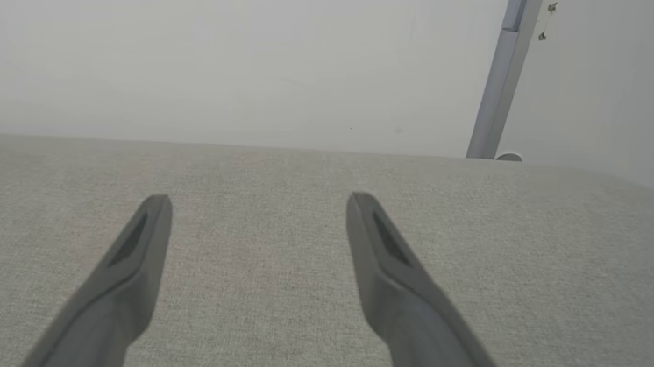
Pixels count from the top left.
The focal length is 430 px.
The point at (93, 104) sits 57.0 centimetres from the camera.
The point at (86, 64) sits 53.7 centimetres from the camera.
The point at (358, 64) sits 59.1 centimetres from the camera.
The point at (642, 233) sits 39.6 centimetres from the camera.
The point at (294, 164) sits 42.4 centimetres from the camera.
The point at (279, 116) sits 61.9 centimetres from the camera.
